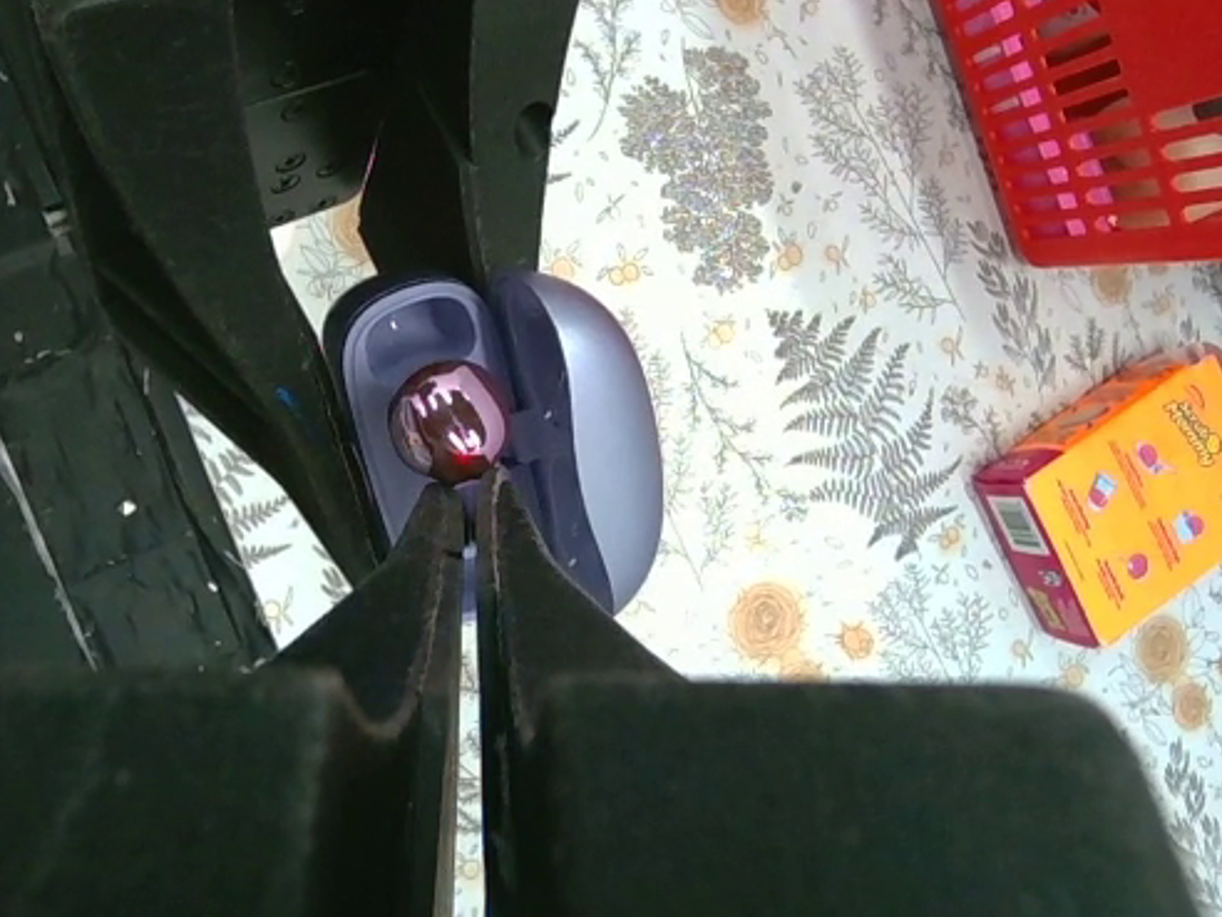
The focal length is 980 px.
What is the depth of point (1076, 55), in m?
0.48
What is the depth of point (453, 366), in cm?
14.6
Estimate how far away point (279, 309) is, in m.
0.15
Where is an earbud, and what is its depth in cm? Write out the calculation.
Location: (450, 408)
Endpoints: (448, 361), (448, 483)
Apparent size = 483 - 361 = 122 px
Real size ~ 1.8 cm
Depth = focal length * real size / apparent size = 980 * 1.8 / 122 = 14.5 cm
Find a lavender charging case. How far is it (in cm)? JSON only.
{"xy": [584, 465], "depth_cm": 15.1}
